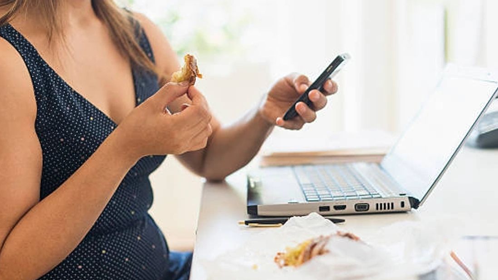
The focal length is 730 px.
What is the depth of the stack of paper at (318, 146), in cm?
143.9
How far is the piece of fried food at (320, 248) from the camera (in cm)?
77.0
